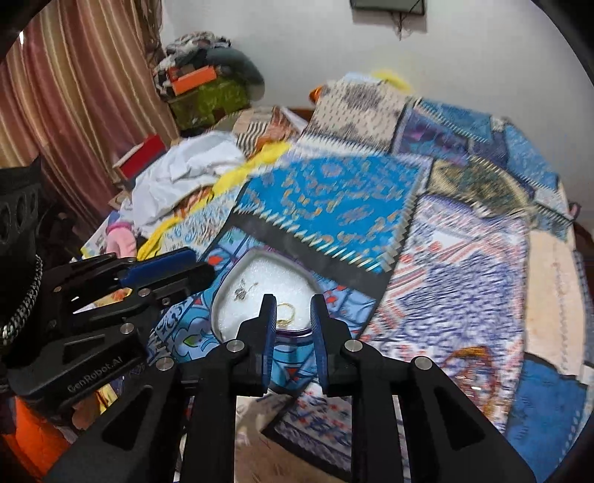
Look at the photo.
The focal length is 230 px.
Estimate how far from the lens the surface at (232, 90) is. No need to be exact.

129 cm.

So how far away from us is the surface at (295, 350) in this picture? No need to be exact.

19 cm.

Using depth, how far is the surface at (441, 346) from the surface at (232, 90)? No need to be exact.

170 cm.

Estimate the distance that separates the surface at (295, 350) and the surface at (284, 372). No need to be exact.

2 cm.

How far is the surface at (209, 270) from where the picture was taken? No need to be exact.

13 cm.

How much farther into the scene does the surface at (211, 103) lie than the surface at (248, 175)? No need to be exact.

76 cm.

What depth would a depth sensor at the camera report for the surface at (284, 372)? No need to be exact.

17 cm.

